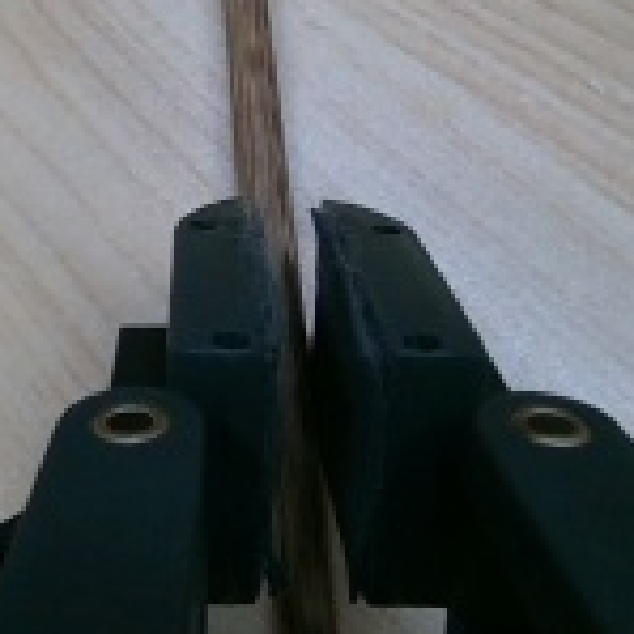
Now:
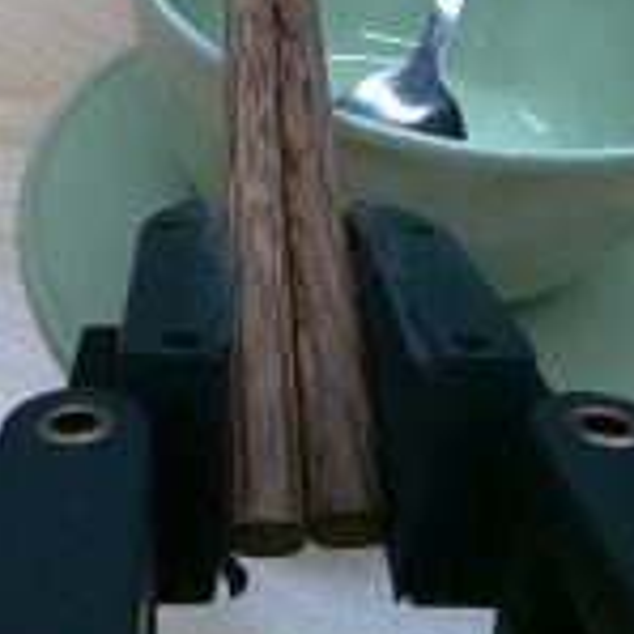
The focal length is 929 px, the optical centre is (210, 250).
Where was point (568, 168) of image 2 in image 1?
out of view
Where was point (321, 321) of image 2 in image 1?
moved
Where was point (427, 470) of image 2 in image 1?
on the gripper
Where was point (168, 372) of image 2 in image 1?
on the gripper
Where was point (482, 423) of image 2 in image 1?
on the gripper
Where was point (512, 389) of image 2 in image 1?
on the gripper
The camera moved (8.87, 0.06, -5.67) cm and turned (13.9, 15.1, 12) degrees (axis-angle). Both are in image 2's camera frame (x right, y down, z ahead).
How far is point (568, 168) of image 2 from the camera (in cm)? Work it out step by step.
Same point in image 1: out of view, so can't triangulate
Estimated depth ≈ 12.5 cm
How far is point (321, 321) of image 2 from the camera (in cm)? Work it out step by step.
Same point in image 1: it moved, so can't triangulate
Estimated depth ≈ 9.0 cm
